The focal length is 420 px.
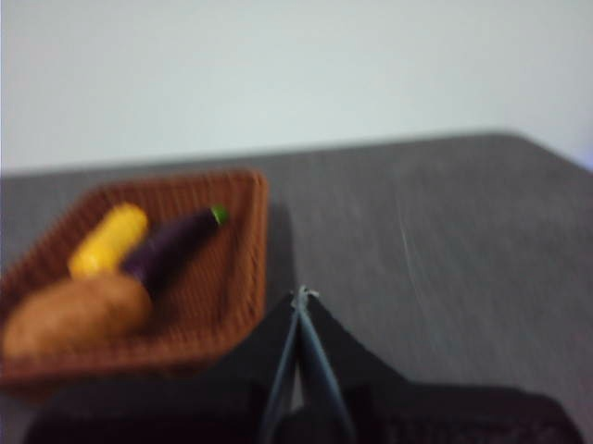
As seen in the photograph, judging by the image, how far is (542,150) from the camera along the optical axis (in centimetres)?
63.6

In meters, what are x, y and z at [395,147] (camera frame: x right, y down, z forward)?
(0.153, -0.123, 0.698)

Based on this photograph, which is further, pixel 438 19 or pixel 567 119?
pixel 567 119

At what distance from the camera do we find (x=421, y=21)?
669 millimetres

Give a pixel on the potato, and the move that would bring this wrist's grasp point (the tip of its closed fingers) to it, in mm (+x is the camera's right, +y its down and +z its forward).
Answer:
(80, 314), offset (-140, 33, 129)

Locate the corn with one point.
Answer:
[107, 240]

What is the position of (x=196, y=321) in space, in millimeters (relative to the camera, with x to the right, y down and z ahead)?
(-84, 79, 327)

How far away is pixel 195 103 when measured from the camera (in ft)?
2.30

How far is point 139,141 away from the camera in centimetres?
72.4

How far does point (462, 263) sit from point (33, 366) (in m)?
0.34

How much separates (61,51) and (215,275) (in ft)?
1.66

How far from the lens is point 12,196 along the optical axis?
0.62 metres

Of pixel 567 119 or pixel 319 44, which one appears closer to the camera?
pixel 319 44

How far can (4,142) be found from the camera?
0.71 meters

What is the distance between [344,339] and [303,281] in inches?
11.31

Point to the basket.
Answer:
[236,278]

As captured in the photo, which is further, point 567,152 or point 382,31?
point 567,152

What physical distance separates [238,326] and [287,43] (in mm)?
549

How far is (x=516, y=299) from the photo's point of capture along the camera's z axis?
13.41 inches

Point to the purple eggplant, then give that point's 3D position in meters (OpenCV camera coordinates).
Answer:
[172, 246], at (-0.114, 0.023, 0.364)

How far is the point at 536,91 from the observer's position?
2.403 ft
